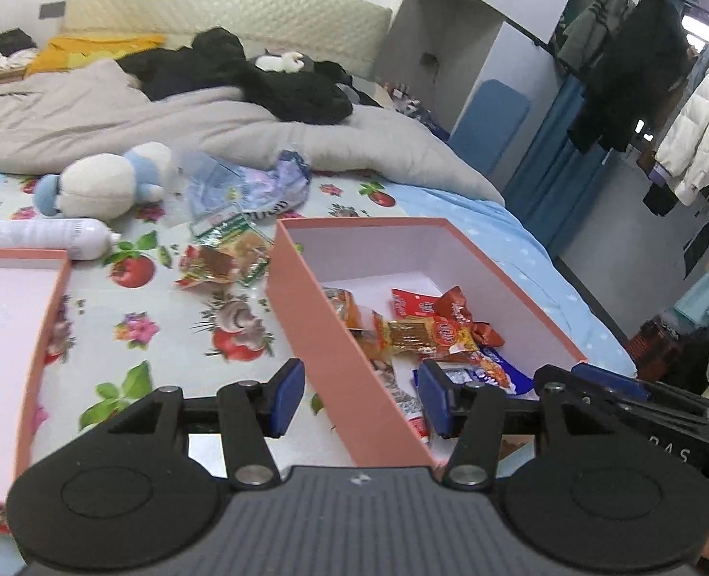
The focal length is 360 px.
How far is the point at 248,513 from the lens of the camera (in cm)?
4.9

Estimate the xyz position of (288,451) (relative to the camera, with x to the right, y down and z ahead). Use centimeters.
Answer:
(-6.9, 16.8, 34.3)

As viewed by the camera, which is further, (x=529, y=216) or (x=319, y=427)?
(x=529, y=216)

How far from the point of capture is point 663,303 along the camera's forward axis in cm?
162.0

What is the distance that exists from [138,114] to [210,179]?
283 mm

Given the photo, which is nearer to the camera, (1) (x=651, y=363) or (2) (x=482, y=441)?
(2) (x=482, y=441)

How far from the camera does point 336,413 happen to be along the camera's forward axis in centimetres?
37.3

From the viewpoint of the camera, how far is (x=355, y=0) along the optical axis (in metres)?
1.559

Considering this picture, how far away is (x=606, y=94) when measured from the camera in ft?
3.367

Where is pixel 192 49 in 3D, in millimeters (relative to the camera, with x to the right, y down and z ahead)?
(-540, -783, 917)

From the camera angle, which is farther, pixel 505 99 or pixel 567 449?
pixel 505 99

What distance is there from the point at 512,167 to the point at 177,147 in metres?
2.416

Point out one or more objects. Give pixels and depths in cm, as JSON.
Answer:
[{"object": "snack box", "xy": [315, 317], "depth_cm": 38.4}]

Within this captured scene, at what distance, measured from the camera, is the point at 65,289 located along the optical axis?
0.378m

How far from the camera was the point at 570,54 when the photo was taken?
44.88 inches

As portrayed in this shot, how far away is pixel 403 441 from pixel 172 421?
0.781 ft

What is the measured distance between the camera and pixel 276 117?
87.1 cm

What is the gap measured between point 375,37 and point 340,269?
6.156ft
